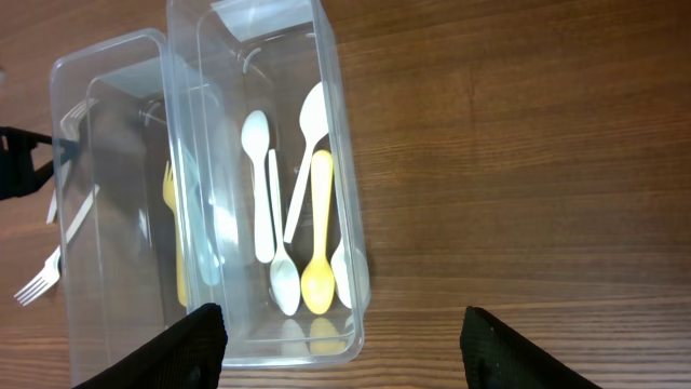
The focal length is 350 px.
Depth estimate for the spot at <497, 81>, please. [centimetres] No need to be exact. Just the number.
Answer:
33
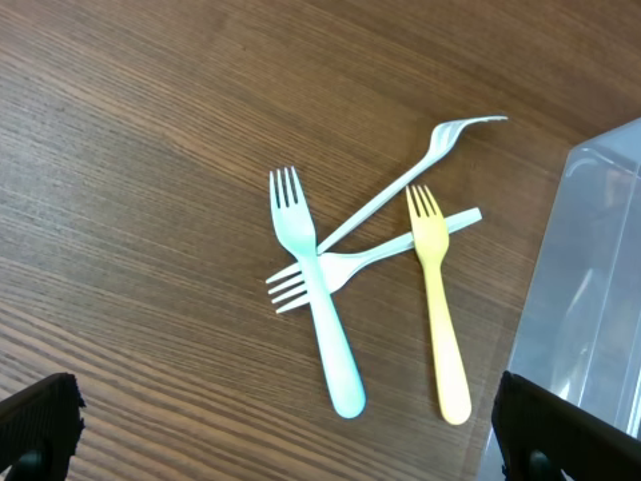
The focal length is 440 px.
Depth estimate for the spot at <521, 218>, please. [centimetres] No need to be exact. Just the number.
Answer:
33
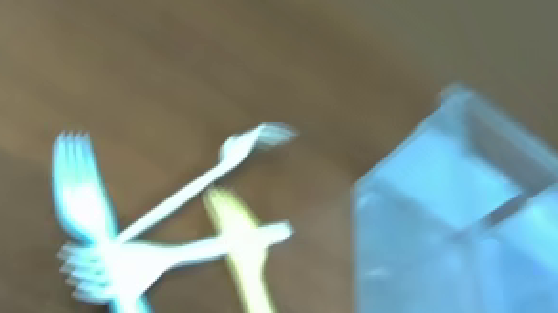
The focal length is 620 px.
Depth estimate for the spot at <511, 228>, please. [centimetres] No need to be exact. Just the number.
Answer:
55
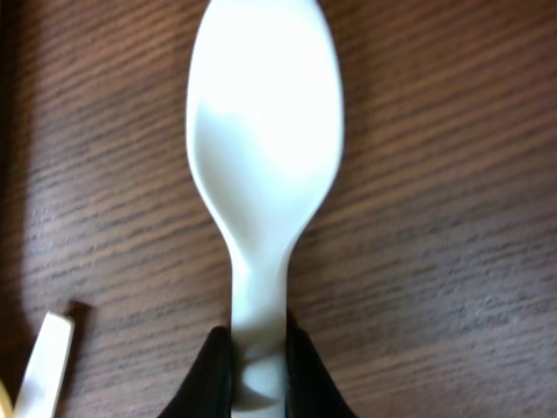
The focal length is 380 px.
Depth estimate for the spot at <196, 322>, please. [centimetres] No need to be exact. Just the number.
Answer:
10
